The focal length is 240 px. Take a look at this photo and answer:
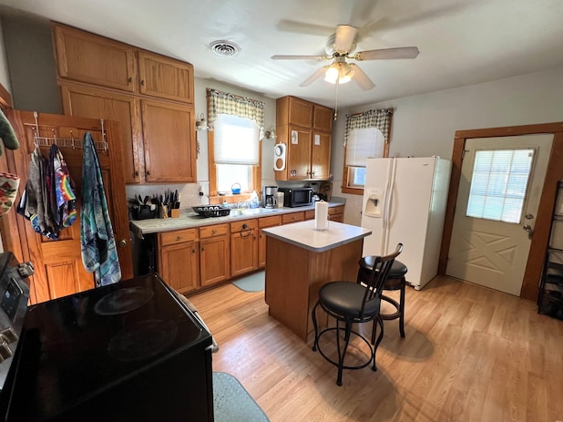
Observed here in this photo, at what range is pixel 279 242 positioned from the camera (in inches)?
85.4

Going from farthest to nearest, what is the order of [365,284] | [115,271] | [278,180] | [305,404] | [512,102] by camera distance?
[278,180] > [512,102] > [365,284] > [115,271] > [305,404]

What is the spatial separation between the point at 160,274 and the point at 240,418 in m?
1.51

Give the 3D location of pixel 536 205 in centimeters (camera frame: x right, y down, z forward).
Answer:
(284, -6, 272)

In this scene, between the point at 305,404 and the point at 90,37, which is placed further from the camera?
the point at 90,37

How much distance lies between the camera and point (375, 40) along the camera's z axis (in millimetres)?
1995

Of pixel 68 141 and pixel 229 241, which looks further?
pixel 229 241

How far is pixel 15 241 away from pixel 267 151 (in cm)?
295

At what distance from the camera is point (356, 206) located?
4.25m

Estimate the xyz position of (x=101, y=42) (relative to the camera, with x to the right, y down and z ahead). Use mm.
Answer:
(-1535, -1438, 2009)

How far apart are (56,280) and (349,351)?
94.2 inches

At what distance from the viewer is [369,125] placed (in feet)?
12.8

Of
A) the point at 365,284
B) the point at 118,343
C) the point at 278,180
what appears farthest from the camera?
the point at 278,180

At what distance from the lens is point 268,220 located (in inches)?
129

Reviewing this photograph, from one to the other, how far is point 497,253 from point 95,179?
4298 mm

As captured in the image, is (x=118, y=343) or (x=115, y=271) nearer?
(x=118, y=343)

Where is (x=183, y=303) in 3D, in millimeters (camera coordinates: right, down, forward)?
(-428, 403, 1048)

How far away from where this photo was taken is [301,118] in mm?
3788

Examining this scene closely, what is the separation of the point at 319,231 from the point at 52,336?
1811mm

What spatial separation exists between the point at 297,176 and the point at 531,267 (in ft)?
10.1

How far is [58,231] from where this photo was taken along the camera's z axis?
5.72 ft

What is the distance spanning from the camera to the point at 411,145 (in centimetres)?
355

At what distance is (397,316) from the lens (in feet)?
6.52
